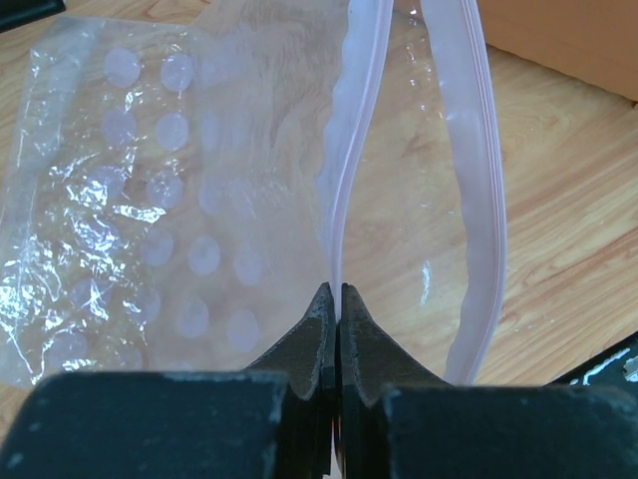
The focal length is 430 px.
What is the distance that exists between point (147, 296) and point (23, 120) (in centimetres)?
14.9

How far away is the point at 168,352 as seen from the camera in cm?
30.9

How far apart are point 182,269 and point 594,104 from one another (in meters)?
0.330

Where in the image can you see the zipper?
[352, 150]

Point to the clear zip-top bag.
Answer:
[142,221]

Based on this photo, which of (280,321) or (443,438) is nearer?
(443,438)

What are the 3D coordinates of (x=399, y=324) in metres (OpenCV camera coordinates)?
(0.058, 0.061, 0.307)

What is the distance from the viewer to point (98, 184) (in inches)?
11.98

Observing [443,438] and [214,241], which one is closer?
[443,438]

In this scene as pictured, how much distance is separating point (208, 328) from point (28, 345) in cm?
11.9

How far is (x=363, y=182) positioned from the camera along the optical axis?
0.310 m

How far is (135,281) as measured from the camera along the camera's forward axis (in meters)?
0.306

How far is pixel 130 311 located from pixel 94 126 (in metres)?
0.131

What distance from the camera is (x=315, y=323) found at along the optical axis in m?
0.105

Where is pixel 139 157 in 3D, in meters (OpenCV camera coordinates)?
(-0.125, -0.057, 0.308)

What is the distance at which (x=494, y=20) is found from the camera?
26.2cm

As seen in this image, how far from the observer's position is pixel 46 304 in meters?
0.301

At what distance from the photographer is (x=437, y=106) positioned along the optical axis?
1.026 feet
